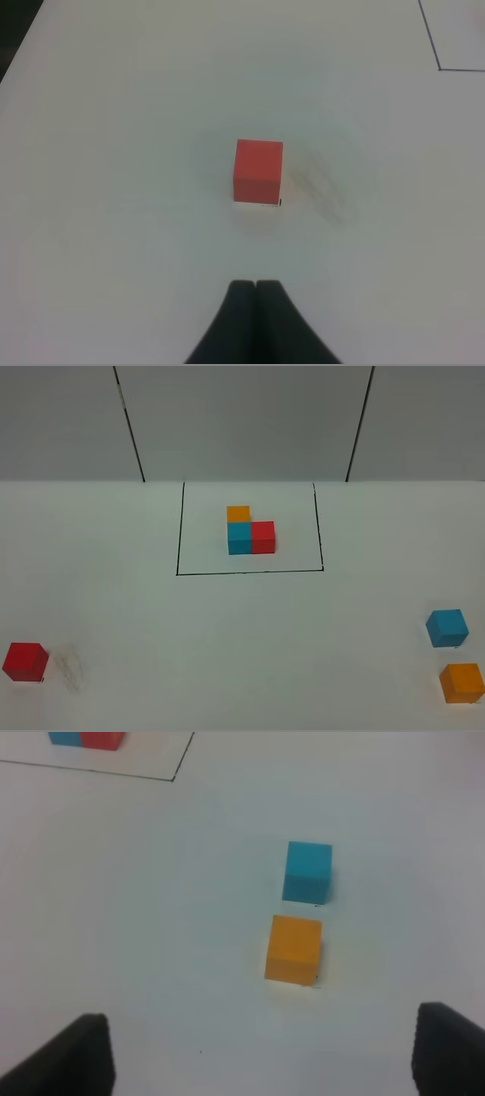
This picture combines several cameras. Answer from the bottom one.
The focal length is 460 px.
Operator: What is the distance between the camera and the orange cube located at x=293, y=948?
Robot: 35 centimetres
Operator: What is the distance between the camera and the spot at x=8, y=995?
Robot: 36 centimetres
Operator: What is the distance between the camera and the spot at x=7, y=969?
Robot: 37 centimetres
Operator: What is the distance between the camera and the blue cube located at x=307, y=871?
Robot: 39 centimetres
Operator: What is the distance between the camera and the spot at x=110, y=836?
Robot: 46 centimetres
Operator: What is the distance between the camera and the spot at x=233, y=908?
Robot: 42 centimetres
